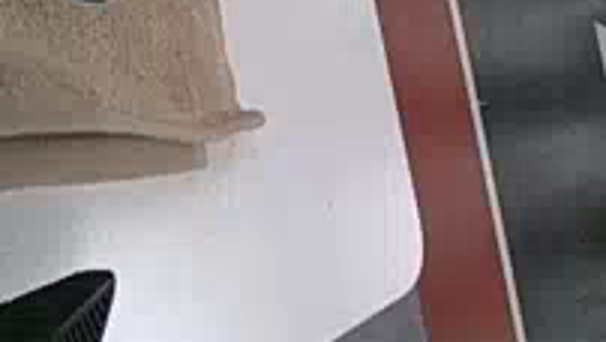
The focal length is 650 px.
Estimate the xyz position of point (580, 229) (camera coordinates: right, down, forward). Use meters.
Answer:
(1.820, 0.385, 4.155)

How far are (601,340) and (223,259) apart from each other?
4353mm

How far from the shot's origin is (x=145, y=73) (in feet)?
0.97

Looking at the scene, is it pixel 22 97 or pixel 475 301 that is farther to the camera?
pixel 475 301

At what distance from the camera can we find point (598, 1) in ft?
21.20

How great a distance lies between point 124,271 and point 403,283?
0.21 metres

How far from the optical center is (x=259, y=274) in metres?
0.33

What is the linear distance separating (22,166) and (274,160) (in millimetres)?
138

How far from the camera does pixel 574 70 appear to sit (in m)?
4.85

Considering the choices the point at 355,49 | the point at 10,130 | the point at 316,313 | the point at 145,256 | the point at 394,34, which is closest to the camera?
the point at 10,130

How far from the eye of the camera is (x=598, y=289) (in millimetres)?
4271

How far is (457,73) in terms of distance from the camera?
9.243 ft

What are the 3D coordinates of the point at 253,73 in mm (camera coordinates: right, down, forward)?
(-26, -52, 347)

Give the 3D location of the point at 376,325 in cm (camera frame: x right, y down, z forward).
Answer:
(22.0, 45.2, 193.3)

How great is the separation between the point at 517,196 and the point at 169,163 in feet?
10.24

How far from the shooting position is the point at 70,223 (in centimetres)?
25.6

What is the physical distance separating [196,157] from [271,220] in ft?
0.20

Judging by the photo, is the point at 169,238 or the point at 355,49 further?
the point at 355,49

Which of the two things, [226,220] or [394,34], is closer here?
[226,220]

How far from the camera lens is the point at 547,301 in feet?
10.90

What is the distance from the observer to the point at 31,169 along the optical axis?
24.1 cm

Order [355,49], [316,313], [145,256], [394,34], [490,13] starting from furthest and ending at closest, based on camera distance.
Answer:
1. [490,13]
2. [394,34]
3. [355,49]
4. [316,313]
5. [145,256]

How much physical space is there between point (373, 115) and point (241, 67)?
12.3cm
